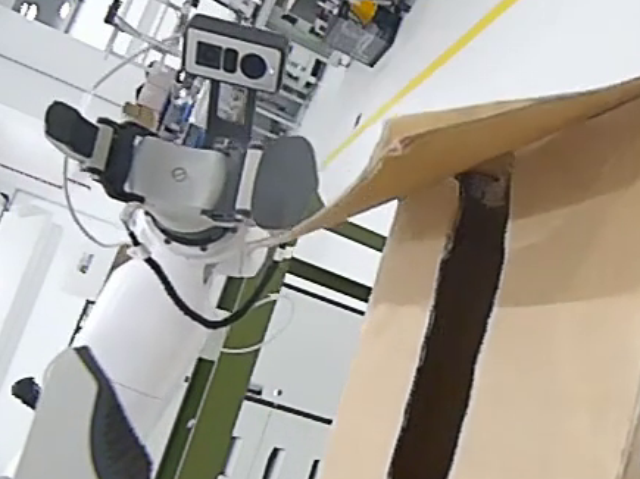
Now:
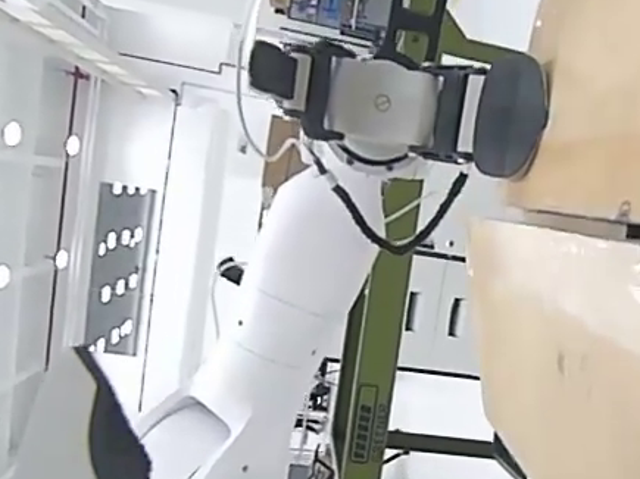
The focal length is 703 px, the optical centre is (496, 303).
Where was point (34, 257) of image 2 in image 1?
out of view
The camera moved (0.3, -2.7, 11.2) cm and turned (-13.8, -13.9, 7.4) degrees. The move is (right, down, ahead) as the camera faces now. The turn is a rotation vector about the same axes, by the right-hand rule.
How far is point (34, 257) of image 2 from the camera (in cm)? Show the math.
Match in image 1: out of view, so can't triangulate
Estimated depth ≈ 609.1 cm
